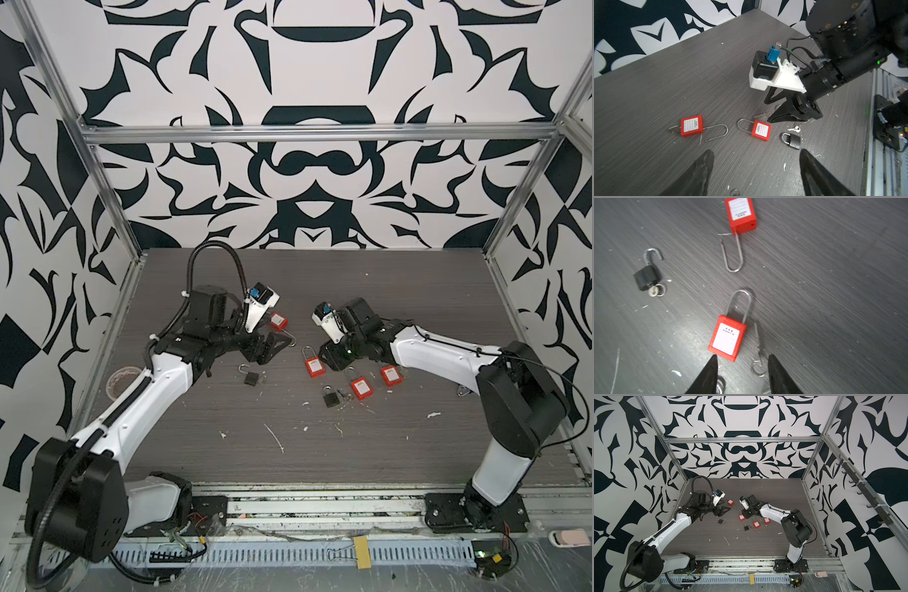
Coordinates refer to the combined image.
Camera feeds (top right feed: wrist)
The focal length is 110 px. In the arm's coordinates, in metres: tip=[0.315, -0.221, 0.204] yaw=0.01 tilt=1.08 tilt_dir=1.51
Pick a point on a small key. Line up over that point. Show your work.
Small key: at (794, 129)
Where the gripper would land: (743, 168)
Gap right in the image ≈ 0.144 m
Gap up in the image ≈ 0.090 m
Image right, in the arm's axes = (cos(yaw), sin(yaw)) = (cos(0.01), sin(0.01)) = (1.000, 0.010)
Image up, in the arm's axes = (-sin(yaw), cos(yaw)) = (-0.010, 1.000)
Move = gap right × image right + gap up × image up = 0.144 × (1.000, 0.010) + 0.090 × (-0.010, 1.000) = (0.143, 0.091) m
Target = tip + move = (0.315, -0.221) + (0.143, 0.091) = (0.458, -0.130) m
Distance to move = √(0.143² + 0.091²) = 0.169 m
Lined up already (within 0.02 m)? 0.169 ≥ 0.02, so no
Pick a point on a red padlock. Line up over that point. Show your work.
Red padlock: at (691, 126)
Where the gripper would land: (743, 168)
Gap right in the image ≈ -0.129 m
Gap up in the image ≈ 0.079 m
Image right, in the arm's axes = (cos(yaw), sin(yaw)) = (cos(0.01), sin(0.01)) = (1.000, 0.010)
Image up, in the arm's axes = (-sin(yaw), cos(yaw)) = (-0.010, 1.000)
Move = gap right × image right + gap up × image up = -0.129 × (1.000, 0.010) + 0.079 × (-0.010, 1.000) = (-0.130, 0.078) m
Target = tip + move = (0.315, -0.221) + (-0.130, 0.078) = (0.185, -0.143) m
Distance to move = √((-0.130)² + 0.078²) = 0.152 m
Lined up already (within 0.02 m)? 0.152 ≥ 0.02, so no
